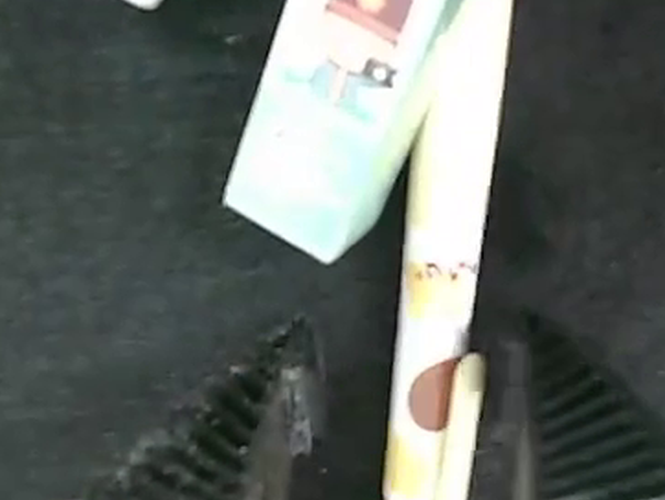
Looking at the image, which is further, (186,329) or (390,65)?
(186,329)

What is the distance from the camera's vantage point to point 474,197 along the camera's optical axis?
0.125 m

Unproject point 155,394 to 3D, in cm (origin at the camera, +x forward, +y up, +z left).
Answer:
(15.4, -2.6, 3.2)

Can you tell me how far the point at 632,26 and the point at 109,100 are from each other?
0.259 ft

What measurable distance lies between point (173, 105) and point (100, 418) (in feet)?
0.202

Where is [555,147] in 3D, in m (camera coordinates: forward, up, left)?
(0.126, 0.016, -0.034)

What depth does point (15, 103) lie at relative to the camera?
12.8cm

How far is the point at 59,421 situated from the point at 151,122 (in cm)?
6.1

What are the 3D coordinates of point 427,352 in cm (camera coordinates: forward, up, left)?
(13.5, -1.7, -1.5)

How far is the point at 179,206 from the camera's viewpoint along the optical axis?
13.6 cm

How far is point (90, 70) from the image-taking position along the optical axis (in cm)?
12.6

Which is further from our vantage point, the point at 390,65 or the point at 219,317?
the point at 219,317

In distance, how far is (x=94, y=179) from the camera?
13.4cm

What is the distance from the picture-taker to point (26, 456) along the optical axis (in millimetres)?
159

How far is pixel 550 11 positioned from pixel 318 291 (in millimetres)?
61

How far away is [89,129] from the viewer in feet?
0.428

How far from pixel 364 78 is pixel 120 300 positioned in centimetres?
6.3

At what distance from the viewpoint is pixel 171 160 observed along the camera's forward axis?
134mm

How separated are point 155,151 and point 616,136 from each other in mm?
72

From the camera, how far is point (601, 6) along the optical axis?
118 millimetres
